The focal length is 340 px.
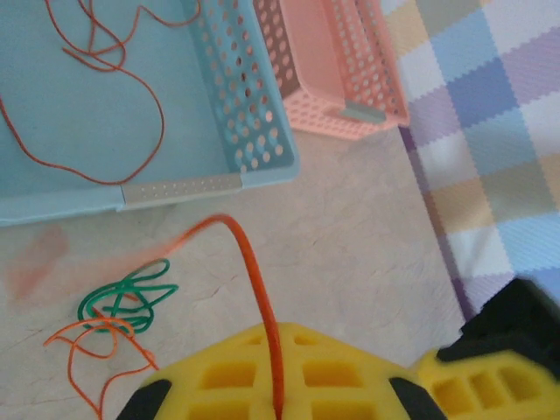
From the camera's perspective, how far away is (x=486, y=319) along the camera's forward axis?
151mm

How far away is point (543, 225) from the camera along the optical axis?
54.5 centimetres

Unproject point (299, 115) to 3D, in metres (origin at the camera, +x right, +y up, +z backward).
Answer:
(0.027, 0.103, -0.372)

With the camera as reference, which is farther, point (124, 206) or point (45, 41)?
point (45, 41)

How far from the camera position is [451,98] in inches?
23.89

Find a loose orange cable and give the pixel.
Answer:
[117, 68]

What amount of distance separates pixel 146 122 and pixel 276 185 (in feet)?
0.480

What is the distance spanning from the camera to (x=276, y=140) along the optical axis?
28.3 centimetres

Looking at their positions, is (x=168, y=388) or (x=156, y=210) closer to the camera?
(x=168, y=388)

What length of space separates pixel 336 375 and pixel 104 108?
0.876ft

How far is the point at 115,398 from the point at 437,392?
0.204 m

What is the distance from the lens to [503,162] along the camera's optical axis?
22.39 inches

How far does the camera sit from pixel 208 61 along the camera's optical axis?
32.6cm

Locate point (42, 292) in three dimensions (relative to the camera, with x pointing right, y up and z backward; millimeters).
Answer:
(-145, -51, -212)

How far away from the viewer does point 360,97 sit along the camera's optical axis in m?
0.491

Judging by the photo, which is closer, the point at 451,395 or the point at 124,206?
the point at 451,395

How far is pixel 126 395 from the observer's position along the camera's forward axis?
227mm

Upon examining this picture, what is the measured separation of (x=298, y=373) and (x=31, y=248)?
0.713 ft
